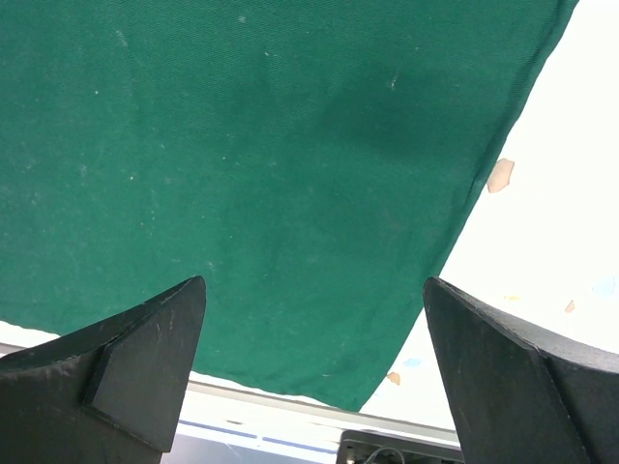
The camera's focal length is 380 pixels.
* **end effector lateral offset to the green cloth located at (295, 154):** 0.010 metres to the left.
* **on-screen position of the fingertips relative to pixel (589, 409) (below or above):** Above.
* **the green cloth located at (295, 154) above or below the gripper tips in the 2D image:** Above.
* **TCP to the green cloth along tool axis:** 0.079 metres.
